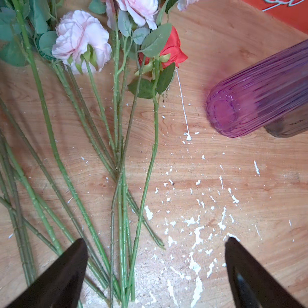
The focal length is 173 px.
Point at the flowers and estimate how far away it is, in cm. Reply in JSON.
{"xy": [80, 40], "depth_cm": 20.8}
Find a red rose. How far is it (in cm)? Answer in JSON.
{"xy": [172, 50], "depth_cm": 27.1}
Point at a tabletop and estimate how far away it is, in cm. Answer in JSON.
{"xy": [278, 200], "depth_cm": 37.7}
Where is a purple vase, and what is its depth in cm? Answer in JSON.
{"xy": [291, 88], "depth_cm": 22.8}
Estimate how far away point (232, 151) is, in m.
0.35
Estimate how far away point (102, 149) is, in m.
0.25
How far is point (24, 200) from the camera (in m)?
0.20
